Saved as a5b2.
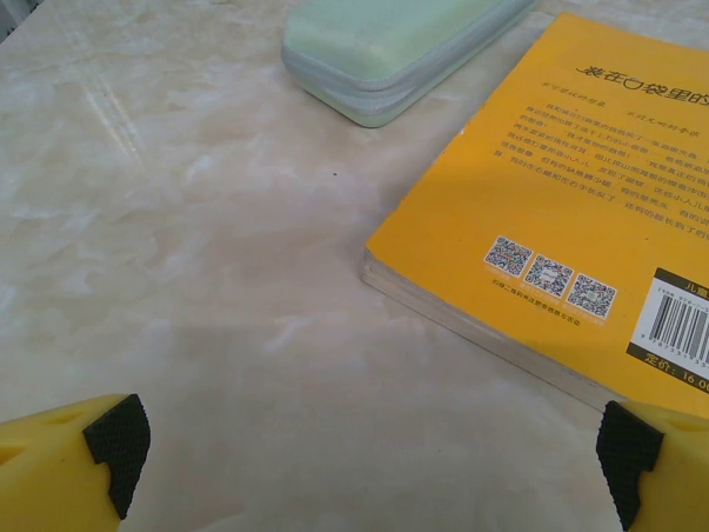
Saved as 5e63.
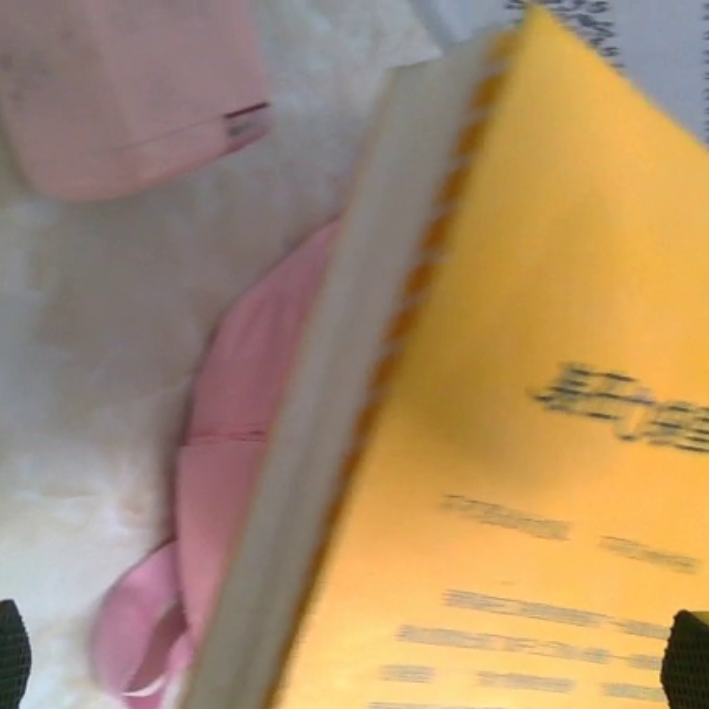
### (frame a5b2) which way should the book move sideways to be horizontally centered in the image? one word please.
left

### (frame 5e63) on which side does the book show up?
right

